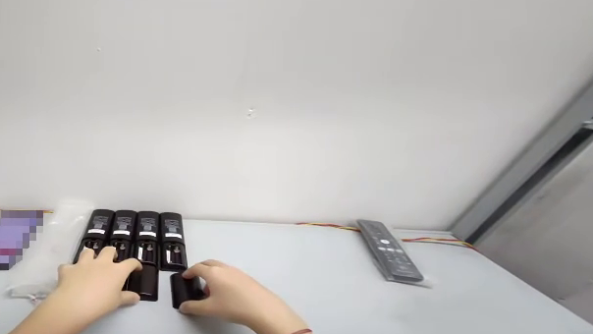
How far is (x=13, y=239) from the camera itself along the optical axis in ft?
1.137

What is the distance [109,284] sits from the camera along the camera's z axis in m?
0.269

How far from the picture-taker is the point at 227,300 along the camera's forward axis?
0.321 meters

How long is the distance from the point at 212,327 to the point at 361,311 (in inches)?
9.00

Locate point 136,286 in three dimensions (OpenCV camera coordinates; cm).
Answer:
(-19.3, 21.2, 36.5)

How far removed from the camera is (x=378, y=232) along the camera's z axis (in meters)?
0.668

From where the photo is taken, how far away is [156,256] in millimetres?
423

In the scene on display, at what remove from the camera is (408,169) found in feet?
2.328

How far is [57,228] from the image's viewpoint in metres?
0.399

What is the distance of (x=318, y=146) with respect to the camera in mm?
643

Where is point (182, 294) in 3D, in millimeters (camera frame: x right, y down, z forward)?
(-133, 219, 381)

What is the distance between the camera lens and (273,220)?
65.1 cm

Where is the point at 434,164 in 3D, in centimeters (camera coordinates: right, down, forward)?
(21.4, -0.2, 72.1)

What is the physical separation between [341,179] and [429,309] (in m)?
0.277

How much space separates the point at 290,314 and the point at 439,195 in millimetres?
494

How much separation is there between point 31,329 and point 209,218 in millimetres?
403
